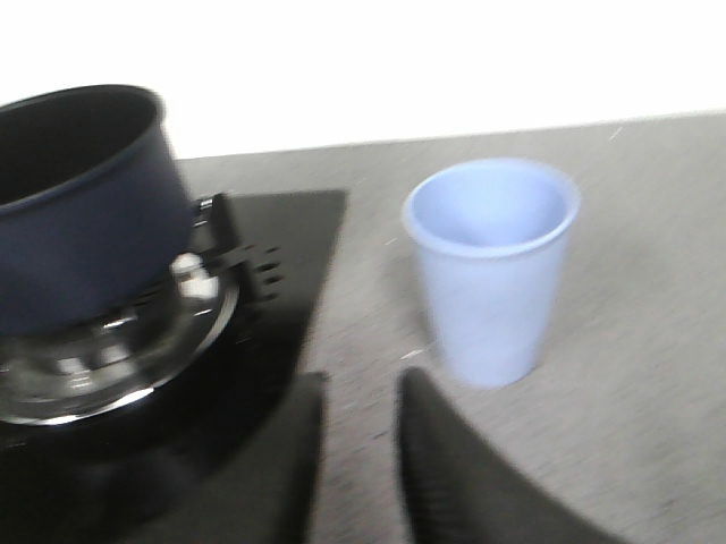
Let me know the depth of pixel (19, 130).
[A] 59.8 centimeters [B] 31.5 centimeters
B
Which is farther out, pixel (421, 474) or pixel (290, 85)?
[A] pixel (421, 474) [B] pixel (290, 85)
B
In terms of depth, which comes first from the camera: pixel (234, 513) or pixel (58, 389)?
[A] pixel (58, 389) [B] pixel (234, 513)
B
